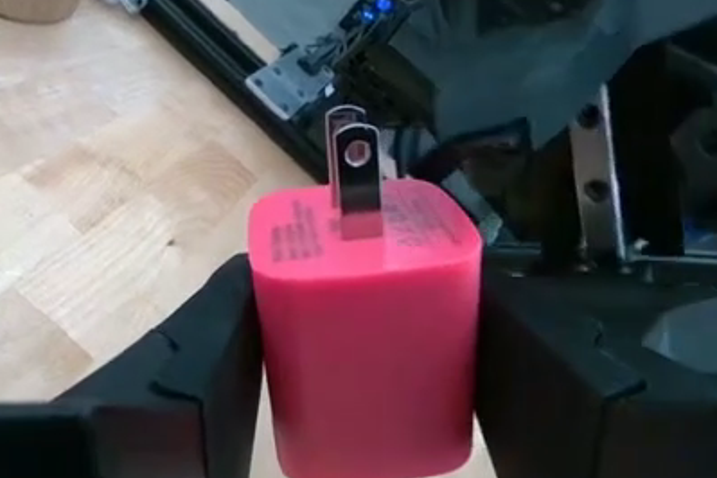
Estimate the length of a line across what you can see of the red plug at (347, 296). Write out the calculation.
Physical size: about 3.1 cm
Edges: (258, 305), (478, 285)
Size in the image = sqrt((478 - 258)^2 + (305 - 285)^2) = 221 px
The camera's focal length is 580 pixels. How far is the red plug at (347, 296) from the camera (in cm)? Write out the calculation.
Depth = focal length * physical size / size in the image = 580 * 3.1 / 221 = 8.1 cm
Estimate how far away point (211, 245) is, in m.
0.355
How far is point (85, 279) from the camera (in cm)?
27.7
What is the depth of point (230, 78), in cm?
49.5
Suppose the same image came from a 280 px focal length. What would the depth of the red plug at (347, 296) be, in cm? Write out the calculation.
Depth = focal length * physical size / size in the image = 280 * 3.1 / 221 = 3.9 cm
